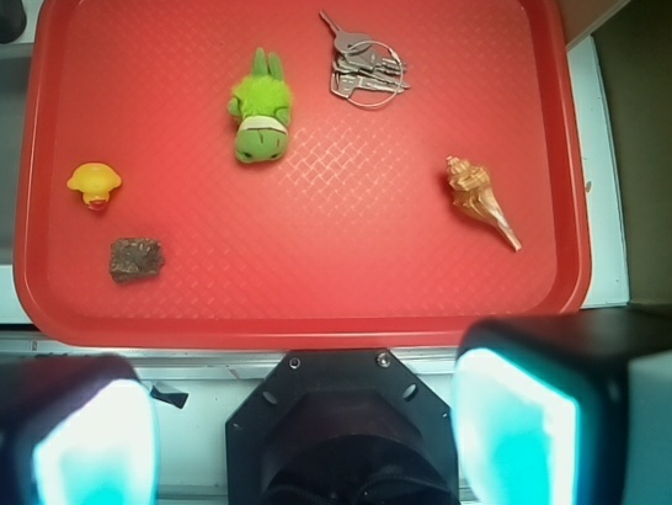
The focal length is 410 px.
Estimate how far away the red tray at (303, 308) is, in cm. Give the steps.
True span ~ 39.5 cm
Opposite edges: (24, 149), (577, 149)
Span in the image = 577 - 24 = 553 px
Depth = focal length * true span / span in the image = 410 * 39.5 / 553 = 29.3 cm
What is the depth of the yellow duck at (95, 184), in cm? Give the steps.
True span ~ 2.8 cm
Opposite edges: (77, 169), (110, 196)
Span in the image = sqrt((110 - 77)**2 + (196 - 169)**2) = 43 px
Depth = focal length * true span / span in the image = 410 * 2.8 / 43 = 26.7 cm
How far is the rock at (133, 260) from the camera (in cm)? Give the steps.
True span ~ 3.4 cm
Opposite edges: (110, 260), (164, 260)
Span in the image = 164 - 110 = 54 px
Depth = focal length * true span / span in the image = 410 * 3.4 / 54 = 25.8 cm
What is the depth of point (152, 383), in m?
0.28
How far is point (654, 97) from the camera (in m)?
0.26
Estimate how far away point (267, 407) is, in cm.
25.5
